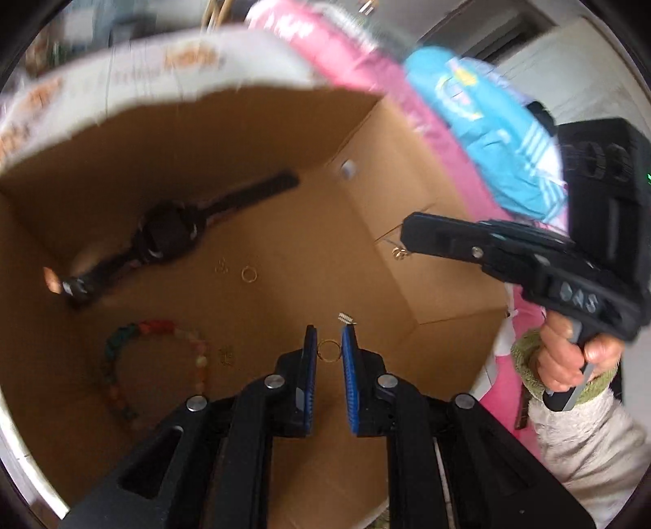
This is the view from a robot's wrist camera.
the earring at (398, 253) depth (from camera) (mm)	241
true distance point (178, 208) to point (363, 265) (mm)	179
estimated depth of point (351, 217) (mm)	259
